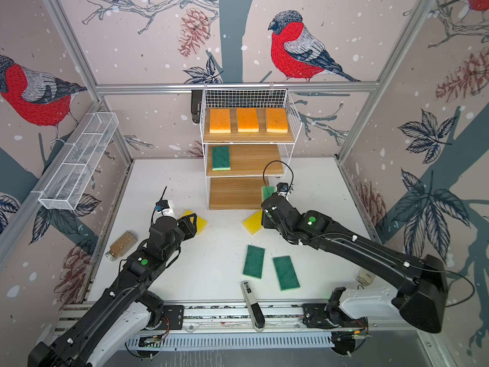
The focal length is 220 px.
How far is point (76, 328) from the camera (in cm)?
43.5
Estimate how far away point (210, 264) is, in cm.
86.7
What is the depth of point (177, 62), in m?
0.892
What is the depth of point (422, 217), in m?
0.749
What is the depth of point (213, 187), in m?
1.096
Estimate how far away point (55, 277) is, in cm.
73.7
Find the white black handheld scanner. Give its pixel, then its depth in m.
(258, 320), 0.693 m
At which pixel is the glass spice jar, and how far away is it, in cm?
(125, 242), 87.8 cm
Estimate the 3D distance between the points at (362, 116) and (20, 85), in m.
1.308
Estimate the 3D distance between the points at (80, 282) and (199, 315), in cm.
48.9
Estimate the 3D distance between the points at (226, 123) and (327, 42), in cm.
52.0
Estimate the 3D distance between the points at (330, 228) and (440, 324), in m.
0.236
